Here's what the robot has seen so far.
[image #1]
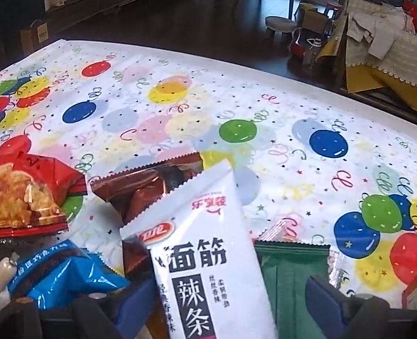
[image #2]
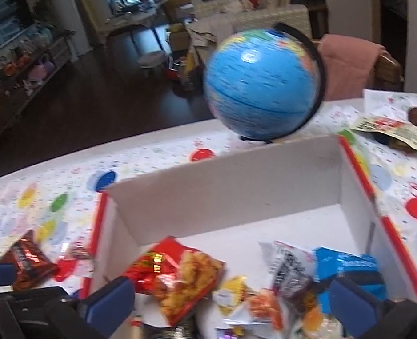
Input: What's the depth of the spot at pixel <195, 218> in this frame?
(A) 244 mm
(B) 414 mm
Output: (B)
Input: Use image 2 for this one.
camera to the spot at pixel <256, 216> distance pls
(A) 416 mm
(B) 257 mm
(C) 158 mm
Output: (A)
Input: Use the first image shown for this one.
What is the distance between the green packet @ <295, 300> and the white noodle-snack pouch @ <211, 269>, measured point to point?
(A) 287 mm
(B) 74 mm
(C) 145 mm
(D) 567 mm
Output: (B)
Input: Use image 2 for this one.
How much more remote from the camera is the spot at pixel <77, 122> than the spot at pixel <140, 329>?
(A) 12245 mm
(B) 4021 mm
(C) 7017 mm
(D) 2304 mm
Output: (D)
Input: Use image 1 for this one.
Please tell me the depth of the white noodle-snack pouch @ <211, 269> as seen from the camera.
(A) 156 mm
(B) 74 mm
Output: (A)
